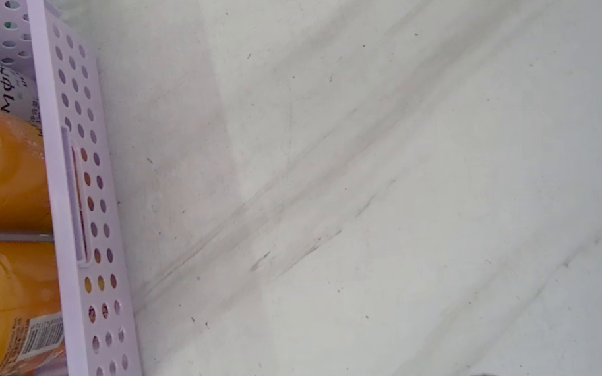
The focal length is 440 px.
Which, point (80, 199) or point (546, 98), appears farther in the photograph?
point (546, 98)

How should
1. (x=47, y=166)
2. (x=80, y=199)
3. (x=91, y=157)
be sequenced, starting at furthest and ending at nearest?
1. (x=91, y=157)
2. (x=80, y=199)
3. (x=47, y=166)

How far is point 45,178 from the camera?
235 mm

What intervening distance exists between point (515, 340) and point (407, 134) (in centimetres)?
11.9

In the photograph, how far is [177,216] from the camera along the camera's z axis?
0.290 metres

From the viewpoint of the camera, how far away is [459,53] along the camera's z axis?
0.280 metres

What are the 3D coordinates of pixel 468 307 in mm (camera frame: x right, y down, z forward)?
(91, 61, 265)

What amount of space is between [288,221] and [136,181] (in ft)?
0.355

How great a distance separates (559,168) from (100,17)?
320 millimetres

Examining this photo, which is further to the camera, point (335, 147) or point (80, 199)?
point (335, 147)

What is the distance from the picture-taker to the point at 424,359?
0.264 meters

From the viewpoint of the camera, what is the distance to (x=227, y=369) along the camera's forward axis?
0.905 feet

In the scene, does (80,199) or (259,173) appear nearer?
(80,199)

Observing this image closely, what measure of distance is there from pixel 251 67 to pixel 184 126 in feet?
0.194

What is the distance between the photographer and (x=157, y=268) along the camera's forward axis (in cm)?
28.8

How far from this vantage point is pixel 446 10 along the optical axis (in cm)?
28.4

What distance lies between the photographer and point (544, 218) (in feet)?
0.870

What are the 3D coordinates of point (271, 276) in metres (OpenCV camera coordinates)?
(-0.020, 0.050, 0.279)

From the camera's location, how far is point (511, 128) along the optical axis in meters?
0.272

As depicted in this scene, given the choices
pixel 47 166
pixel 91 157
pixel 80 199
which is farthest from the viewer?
pixel 91 157

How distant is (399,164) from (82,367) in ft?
0.652

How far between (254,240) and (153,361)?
96 mm

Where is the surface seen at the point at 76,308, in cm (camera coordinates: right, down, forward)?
(-10.8, 5.4, 20.7)
